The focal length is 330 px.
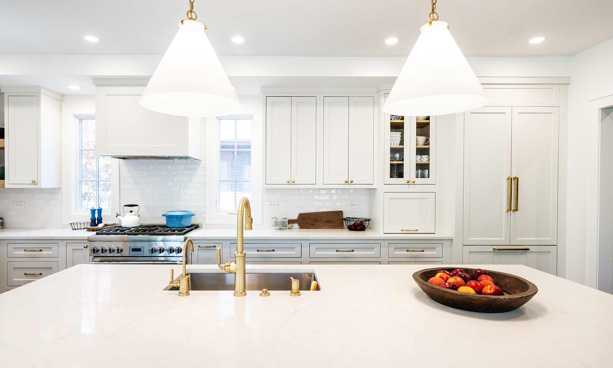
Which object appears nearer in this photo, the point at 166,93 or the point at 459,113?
the point at 166,93

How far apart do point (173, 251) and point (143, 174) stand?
3.82 feet

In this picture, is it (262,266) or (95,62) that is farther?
(95,62)

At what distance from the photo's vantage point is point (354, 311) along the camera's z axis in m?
1.27

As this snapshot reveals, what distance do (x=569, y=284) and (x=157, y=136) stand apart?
337cm

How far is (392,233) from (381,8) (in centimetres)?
204

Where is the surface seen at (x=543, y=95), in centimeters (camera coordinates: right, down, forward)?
(226, -85, 313)

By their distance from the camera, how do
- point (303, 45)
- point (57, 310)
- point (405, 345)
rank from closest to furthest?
1. point (405, 345)
2. point (57, 310)
3. point (303, 45)

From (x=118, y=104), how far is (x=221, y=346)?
3.01 m

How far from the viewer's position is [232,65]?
3.12m

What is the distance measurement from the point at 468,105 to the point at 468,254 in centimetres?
229

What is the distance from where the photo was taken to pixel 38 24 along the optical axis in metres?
2.48

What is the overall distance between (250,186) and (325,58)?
165 centimetres

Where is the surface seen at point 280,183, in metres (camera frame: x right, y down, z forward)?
(-0.28, 0.00, 3.48)

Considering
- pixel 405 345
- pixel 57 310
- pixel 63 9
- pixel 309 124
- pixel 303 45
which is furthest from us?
pixel 309 124

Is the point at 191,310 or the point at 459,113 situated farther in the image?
the point at 459,113

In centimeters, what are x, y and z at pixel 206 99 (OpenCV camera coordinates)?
(-43, -36, 140)

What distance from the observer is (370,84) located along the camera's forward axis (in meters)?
3.36

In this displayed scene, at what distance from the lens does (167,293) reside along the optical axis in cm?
147

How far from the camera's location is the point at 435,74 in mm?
1119

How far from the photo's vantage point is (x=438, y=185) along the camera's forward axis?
335 cm

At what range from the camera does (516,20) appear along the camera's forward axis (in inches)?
95.4

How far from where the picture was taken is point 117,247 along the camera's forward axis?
3.08m
